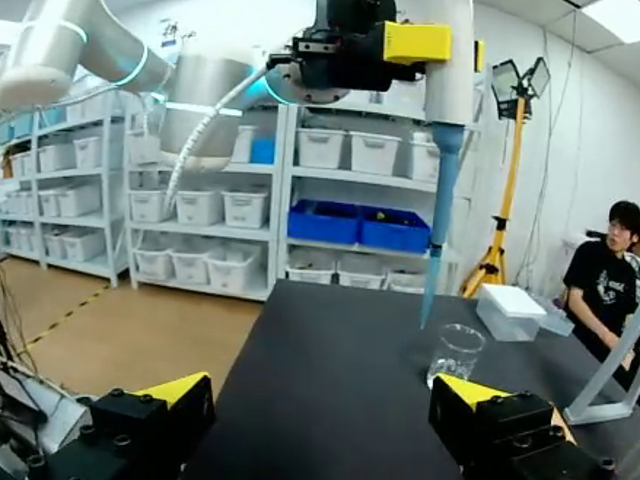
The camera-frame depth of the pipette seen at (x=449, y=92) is 150 millimeters.
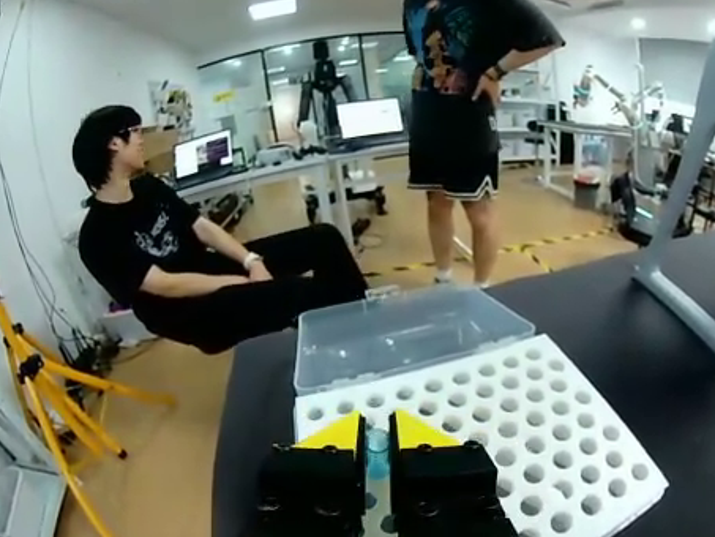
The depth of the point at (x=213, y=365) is 1433 millimeters.
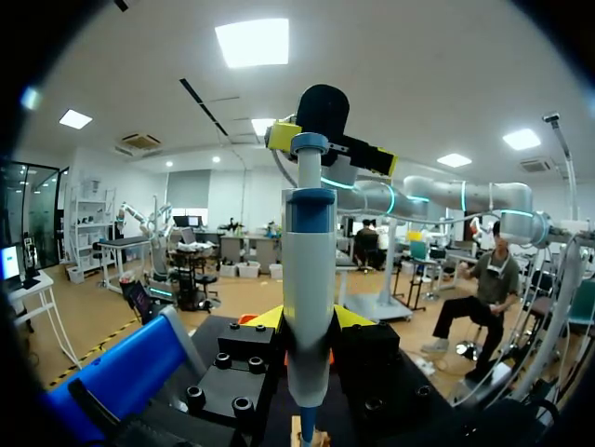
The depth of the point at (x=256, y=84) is 1668 millimeters.
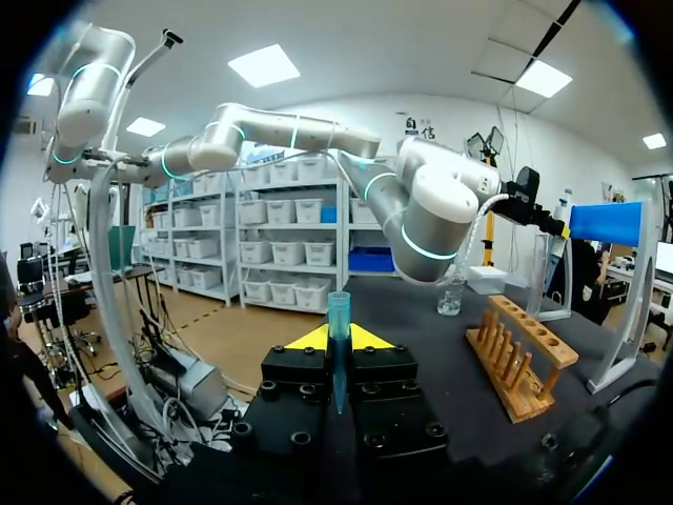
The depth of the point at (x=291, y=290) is 2145 millimeters.
